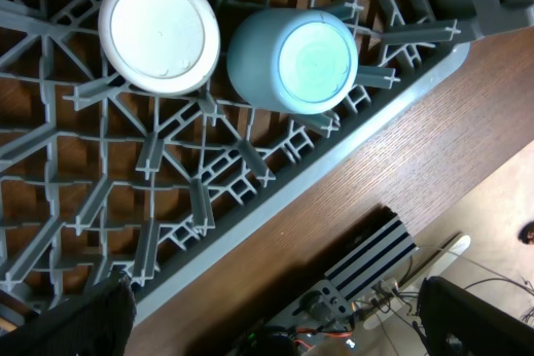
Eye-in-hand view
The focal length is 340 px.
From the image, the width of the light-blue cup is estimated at 5.7 centimetres.
